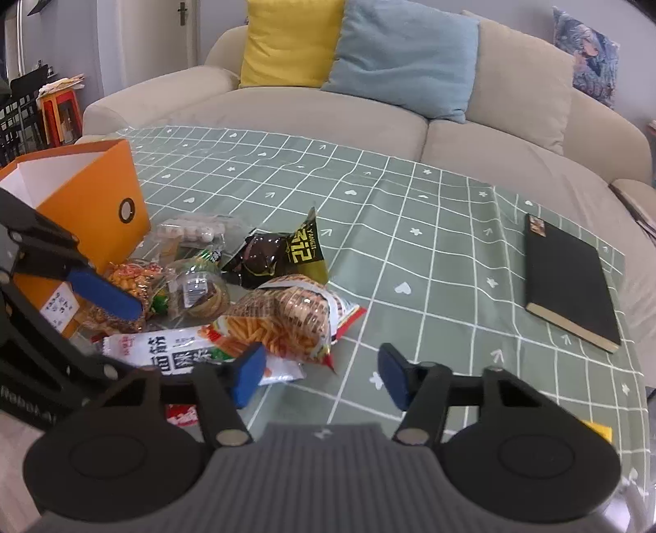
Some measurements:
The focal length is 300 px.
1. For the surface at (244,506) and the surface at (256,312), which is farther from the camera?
the surface at (256,312)
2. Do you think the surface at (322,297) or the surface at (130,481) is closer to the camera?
the surface at (130,481)
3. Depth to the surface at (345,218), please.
13.9 in
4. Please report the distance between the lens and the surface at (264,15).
31.1 in
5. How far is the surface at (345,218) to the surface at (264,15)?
39.4 in
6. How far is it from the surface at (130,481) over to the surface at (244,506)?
0.9 in
